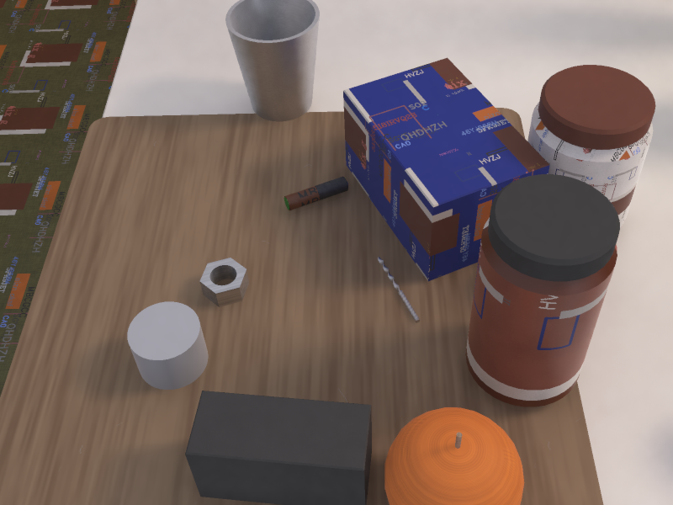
Question: Judge whether the nut @ 221,273 lies more than 20 cm away from the camera. Write 1 for yes and 0 for no.
Answer: 1

Question: camera to the cylinder @ 168,345 distance pls
In cm, please. Roughly is fine.
Answer: Roughly 45 cm.

Question: Of the cup @ 277,61 and the jar @ 595,129, is the latter farther from the camera? Write 1 for yes and 0 for no.
Answer: 0

Question: how far between the nut @ 221,273 and the jar @ 595,129
In cm, please. Roughly is fine.
Answer: Roughly 24 cm.

Question: camera to the point at 647,176 distance pls
In cm, please. Roughly is fine.
Answer: Roughly 57 cm.

Question: Of the point at 443,449 and the point at 602,66, which lies nearer to the camera?
Answer: The point at 443,449.

Question: I'd like the distance from the camera to the point at 246,43. In cm, please. Roughly is fine.
Answer: Roughly 57 cm.

